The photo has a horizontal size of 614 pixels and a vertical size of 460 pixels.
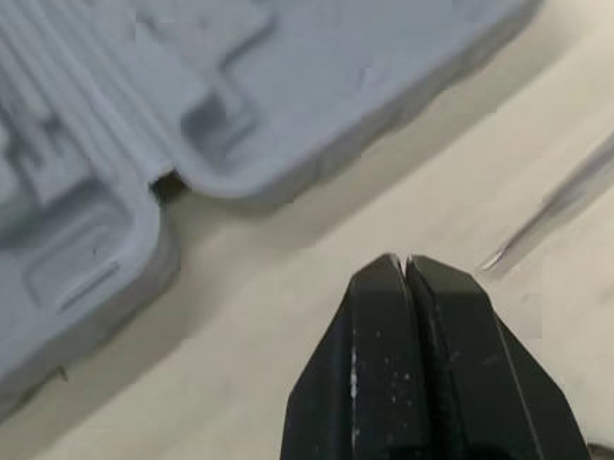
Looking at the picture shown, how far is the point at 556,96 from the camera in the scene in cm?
13.9

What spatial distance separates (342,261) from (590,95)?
0.258 feet

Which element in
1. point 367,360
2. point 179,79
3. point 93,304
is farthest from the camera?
point 179,79

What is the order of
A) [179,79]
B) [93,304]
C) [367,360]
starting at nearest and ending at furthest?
[367,360] < [93,304] < [179,79]

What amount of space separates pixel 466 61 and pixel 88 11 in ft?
0.345

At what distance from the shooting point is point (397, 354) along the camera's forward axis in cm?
6.6

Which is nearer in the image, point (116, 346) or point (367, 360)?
point (367, 360)

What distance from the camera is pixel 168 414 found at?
4.95 inches

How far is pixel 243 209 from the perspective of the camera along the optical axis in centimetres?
14.2

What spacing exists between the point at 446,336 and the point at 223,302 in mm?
75

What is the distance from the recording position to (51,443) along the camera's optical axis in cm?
12.8

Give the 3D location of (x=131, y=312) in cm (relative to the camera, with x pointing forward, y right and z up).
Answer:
(13.5, -4.1, -2.0)

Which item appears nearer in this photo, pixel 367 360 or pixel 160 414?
pixel 367 360

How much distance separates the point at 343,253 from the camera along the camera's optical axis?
0.437 ft

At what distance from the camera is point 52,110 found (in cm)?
14.3

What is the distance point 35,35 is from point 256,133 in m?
0.064

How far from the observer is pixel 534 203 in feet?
0.426

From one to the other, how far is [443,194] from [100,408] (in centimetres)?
9.4

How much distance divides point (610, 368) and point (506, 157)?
56 mm

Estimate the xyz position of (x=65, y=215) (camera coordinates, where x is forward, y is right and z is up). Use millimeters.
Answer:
(145, -60, 4)

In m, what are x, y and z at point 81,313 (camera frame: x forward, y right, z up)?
(0.120, -0.047, -0.018)

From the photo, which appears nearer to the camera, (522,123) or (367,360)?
(367,360)

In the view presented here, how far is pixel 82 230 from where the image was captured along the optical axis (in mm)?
145
